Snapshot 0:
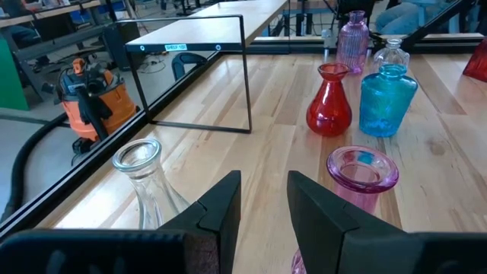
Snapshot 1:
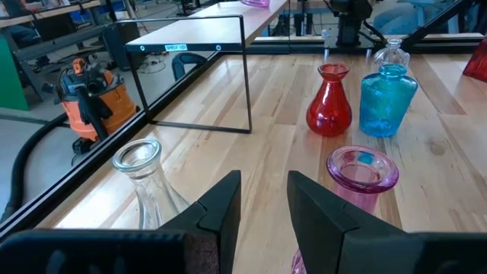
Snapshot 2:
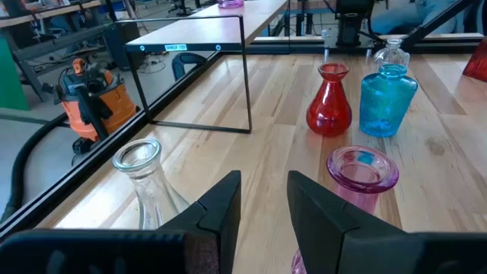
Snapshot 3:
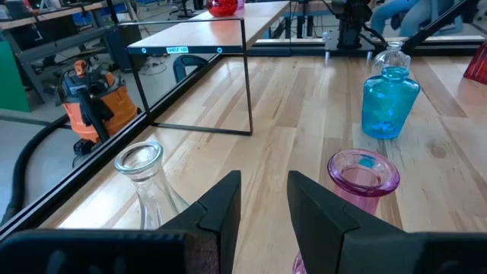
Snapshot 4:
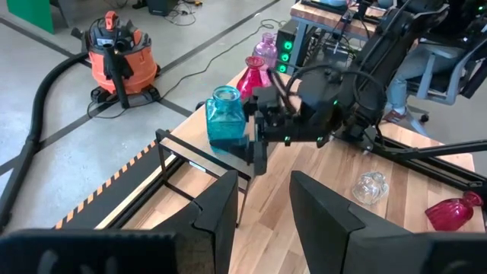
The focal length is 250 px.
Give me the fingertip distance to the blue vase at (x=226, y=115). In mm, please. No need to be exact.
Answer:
~321 mm
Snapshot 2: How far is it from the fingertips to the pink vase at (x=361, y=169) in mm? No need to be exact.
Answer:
~56 mm
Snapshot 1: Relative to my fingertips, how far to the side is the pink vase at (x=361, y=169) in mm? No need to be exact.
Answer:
right by 52 mm
